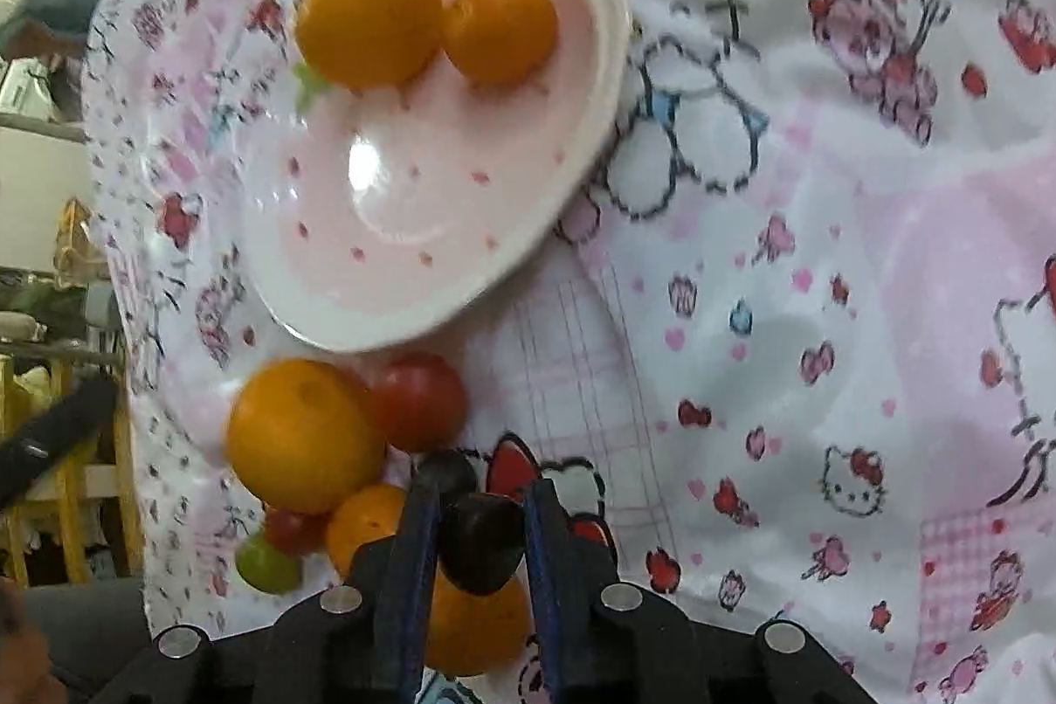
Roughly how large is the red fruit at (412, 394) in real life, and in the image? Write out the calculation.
Real size ≈ 3.3 cm
Edge pixels: (390, 365), (450, 443)
Size in pixels = sqrt((450 - 390)^2 + (443 - 365)^2) = 98 px
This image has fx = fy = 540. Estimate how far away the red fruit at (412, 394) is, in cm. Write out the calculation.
Depth = focal length * real size / size in pixels = 540 * 3.3 / 98 = 18.2 cm
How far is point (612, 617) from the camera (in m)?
0.07
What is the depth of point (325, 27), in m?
0.18
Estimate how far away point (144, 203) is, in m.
0.33
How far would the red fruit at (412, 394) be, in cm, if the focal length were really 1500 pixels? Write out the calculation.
Depth = focal length * real size / size in pixels = 1500 * 3.3 / 98 = 50.5 cm
